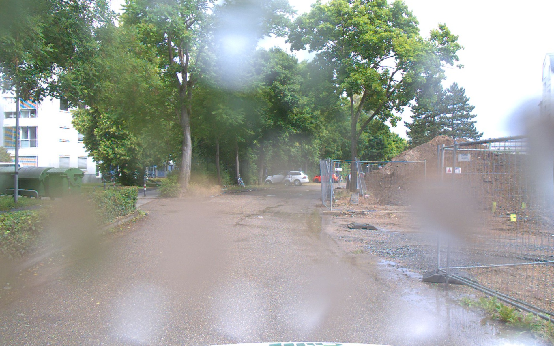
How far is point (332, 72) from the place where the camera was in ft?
92.9

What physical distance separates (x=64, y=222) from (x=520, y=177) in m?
18.5

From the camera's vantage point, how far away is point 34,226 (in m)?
7.42

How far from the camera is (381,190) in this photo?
28.4 meters

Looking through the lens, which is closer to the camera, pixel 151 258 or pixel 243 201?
pixel 151 258

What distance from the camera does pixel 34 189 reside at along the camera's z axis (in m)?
20.3

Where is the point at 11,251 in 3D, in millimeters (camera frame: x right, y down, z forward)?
(-3831, 1104, 6597)

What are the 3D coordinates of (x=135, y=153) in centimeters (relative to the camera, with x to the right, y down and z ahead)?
(-1173, -130, 3744)

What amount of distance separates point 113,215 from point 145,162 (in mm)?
27019

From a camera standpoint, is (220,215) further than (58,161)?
No

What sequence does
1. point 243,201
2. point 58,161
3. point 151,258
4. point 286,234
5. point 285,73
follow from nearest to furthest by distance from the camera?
point 151,258
point 286,234
point 243,201
point 285,73
point 58,161

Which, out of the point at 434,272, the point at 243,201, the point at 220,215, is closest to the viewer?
the point at 434,272

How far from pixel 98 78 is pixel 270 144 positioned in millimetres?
32475

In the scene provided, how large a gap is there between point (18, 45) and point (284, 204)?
1724 cm

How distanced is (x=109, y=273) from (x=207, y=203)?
1590 centimetres

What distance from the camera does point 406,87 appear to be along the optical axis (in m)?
22.2

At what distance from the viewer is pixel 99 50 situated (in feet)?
30.9

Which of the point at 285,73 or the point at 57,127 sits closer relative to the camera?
the point at 285,73

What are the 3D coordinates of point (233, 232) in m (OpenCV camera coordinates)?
(-1.29, 1.62, 12.61)

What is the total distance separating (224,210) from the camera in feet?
63.4

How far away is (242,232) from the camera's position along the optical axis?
12.8 m

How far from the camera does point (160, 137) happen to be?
79.2 ft

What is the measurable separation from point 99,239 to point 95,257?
1811 millimetres
